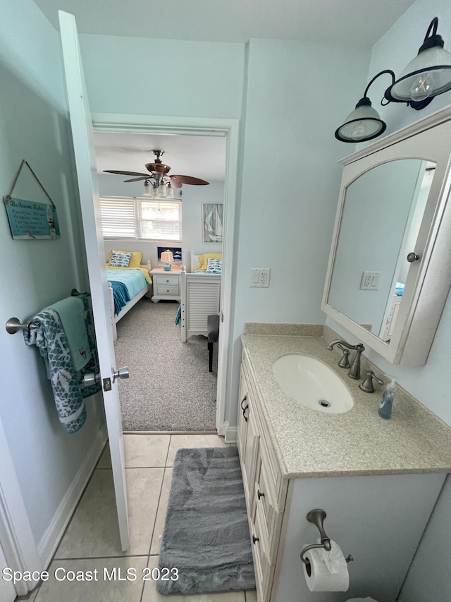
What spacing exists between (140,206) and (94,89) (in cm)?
395

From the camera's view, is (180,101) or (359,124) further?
(180,101)

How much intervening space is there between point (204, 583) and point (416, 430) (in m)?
1.10

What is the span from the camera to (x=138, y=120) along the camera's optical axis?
1207mm

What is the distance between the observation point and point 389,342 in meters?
0.88

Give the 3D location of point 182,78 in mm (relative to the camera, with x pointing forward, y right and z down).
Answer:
(1187, -219, -1120)

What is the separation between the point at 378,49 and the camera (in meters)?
1.11

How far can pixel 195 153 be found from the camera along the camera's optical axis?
297cm

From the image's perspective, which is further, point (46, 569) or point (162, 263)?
point (162, 263)

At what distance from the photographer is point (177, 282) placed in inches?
186

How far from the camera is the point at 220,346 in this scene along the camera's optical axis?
160 centimetres

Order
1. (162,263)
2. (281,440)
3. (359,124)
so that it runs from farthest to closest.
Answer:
(162,263), (359,124), (281,440)

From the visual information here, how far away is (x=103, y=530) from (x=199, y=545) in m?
0.49

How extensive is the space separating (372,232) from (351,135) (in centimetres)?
42

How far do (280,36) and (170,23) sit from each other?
0.51 meters

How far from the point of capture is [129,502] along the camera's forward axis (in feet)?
4.36

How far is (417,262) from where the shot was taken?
2.54 ft

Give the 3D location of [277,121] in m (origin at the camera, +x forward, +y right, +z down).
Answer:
(1.21, 0.27, -0.92)

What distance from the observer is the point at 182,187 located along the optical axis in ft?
15.3

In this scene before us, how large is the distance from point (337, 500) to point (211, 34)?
194cm

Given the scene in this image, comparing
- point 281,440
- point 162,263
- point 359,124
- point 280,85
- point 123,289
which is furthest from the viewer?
point 162,263

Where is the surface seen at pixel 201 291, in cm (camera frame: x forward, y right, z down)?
(296, -31, -12)

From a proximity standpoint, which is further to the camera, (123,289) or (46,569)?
(123,289)
